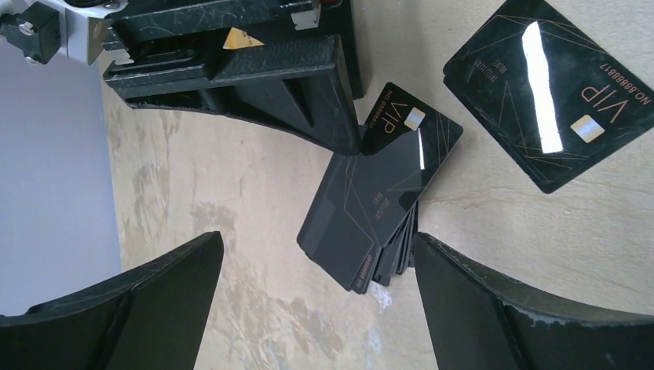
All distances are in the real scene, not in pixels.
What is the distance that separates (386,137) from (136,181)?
393 mm

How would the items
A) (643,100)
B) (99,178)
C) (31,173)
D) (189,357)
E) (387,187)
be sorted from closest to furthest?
(189,357), (643,100), (387,187), (31,173), (99,178)

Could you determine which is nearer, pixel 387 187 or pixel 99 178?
pixel 387 187

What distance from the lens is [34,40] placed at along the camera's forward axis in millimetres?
159

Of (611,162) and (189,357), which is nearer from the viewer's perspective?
(189,357)

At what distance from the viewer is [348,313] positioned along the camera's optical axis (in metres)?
0.251

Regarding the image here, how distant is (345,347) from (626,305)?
177 millimetres

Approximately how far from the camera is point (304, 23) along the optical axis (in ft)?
0.420

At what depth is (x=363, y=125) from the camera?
0.207 m

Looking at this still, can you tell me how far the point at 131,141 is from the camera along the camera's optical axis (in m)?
0.459

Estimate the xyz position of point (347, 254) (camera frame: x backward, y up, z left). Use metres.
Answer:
(-0.223, -0.046, -0.014)

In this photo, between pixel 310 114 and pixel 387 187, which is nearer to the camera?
pixel 310 114

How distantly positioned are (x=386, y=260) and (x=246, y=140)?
172 millimetres

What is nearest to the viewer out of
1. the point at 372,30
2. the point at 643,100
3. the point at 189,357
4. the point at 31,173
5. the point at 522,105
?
the point at 189,357

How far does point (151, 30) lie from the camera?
0.136m

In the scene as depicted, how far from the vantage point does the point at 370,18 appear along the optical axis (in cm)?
22.3

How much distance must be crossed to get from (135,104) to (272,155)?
13.9 centimetres

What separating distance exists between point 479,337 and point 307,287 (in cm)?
20.6

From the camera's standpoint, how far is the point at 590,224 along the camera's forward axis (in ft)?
0.515

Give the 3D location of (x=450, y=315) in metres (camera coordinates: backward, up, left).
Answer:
(-0.103, -0.040, -0.038)

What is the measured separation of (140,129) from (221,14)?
37.3cm

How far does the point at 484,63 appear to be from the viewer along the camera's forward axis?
180mm

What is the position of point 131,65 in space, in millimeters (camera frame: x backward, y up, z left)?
(-144, 51, 83)
